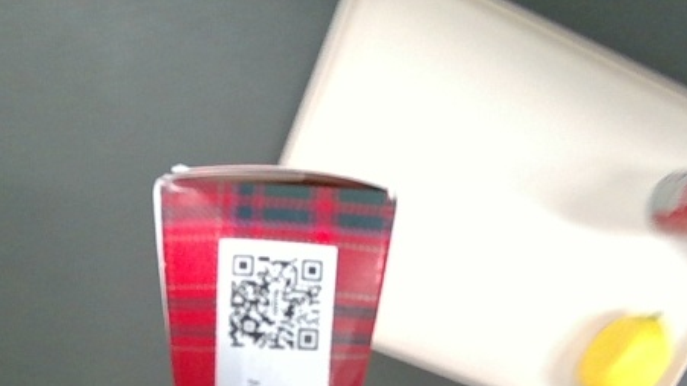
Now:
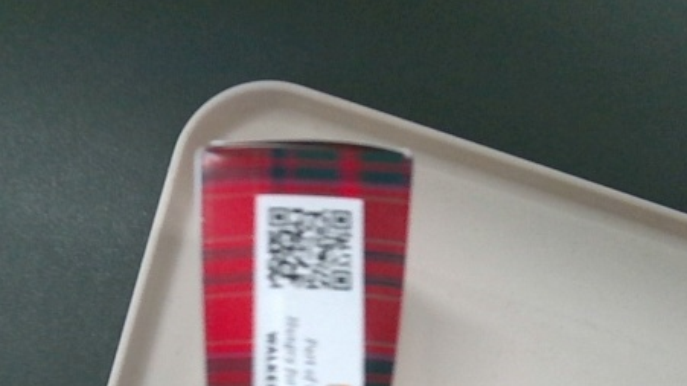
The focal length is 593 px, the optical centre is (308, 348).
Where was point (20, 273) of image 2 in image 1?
[265, 46]
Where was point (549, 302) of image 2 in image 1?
[519, 93]
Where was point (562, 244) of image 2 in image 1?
[533, 61]
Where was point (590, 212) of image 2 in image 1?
[552, 45]
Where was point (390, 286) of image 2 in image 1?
moved
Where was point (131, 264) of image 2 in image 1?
[317, 47]
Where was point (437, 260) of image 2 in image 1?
[466, 62]
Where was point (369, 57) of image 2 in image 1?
out of view
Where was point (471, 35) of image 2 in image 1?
out of view
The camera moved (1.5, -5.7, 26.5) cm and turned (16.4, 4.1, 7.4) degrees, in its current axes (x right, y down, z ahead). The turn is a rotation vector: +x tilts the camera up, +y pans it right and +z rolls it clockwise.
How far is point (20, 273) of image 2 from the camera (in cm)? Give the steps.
Match in image 1: (265, 46)
Lens distortion: small
Corrected for the turn = (265, 46) rotated by (-16.4, -4.1, -7.4) degrees = (203, 245)
Disparity in x = 203 - 20 = 183 px
Pixels from centre = 203 - 308 = -105 px
Depth = (focal length · move right - pixels from centre · move ahead) / disparity = (593 · 1.5 - (-105) · 26.5) / 183 = (889.5 - (-2782.5)) / 183 = 3672 / 183 = 20.1 cm
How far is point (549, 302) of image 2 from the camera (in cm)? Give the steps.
Match in image 1: (519, 93)
Lens distortion: small
Corrected for the turn = (519, 93) rotated by (-16.4, -4.1, -7.4) degrees = (437, 260)
Disparity in x = 437 - 549 = -112 px
Pixels from centre = 437 - 308 = 129 px
Depth = (focal length · move right - pixels from centre · move ahead) / disparity = (593 · 1.5 - 129 · 26.5) / (-112) = (889.5 - 3418.5) / (-112) = -2529 / (-112) = 22.6 cm
